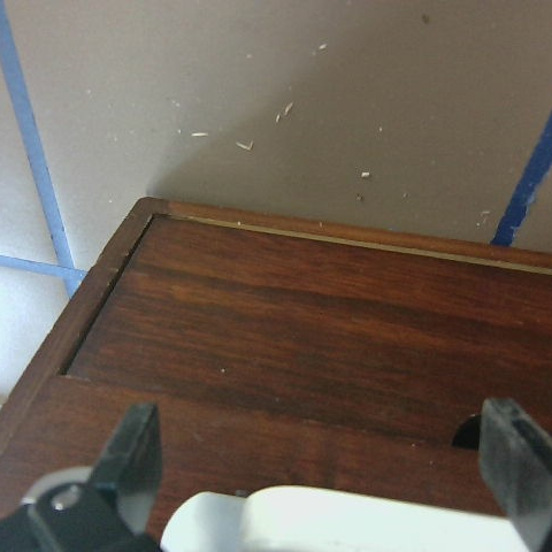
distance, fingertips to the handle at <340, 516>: 3 centimetres
